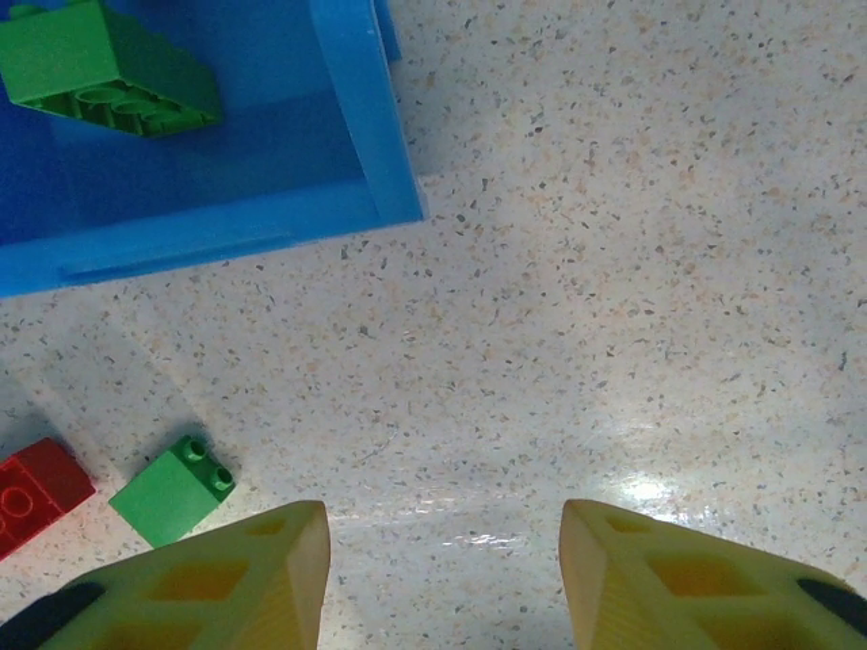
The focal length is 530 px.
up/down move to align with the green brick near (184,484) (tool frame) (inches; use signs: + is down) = 3.1
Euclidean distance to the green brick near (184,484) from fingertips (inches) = 6.4
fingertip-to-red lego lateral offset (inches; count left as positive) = 6.2
